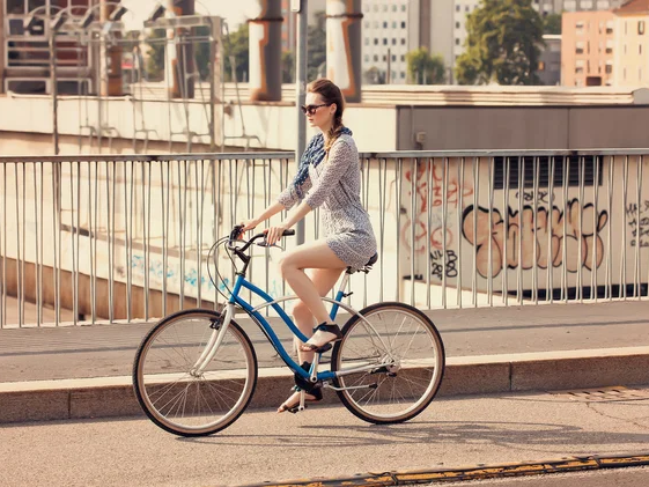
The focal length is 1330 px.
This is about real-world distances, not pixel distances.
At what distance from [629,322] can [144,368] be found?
4.36 meters

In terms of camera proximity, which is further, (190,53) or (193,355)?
(190,53)

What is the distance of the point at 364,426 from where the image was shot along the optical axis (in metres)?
6.63

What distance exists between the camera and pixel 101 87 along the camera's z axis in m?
40.2

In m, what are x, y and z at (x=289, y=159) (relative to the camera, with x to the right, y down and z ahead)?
(-0.26, -0.63, 9.97)

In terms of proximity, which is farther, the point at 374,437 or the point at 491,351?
the point at 491,351

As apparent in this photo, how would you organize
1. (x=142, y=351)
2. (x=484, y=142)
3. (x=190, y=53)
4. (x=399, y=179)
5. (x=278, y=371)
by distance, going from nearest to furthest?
(x=142, y=351)
(x=278, y=371)
(x=399, y=179)
(x=484, y=142)
(x=190, y=53)

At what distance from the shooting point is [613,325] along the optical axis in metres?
9.15

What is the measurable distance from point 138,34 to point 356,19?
6.07 metres

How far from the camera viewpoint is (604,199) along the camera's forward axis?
2342 centimetres

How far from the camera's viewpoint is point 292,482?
5.49m

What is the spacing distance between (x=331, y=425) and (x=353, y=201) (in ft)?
3.68

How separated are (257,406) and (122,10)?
29.4m

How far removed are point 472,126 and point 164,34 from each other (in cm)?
1522

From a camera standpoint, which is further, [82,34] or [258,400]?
[82,34]

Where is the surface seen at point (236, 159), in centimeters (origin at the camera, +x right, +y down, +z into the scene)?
(-64, -61, 964)

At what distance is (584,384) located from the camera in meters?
7.75

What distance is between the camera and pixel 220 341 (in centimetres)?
618

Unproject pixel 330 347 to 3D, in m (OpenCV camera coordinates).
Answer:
(0.03, 0.50, 6.42)

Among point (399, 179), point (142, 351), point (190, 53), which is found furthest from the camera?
point (190, 53)

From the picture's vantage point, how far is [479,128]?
24501 millimetres

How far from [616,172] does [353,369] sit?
1732 centimetres

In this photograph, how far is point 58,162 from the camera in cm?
932
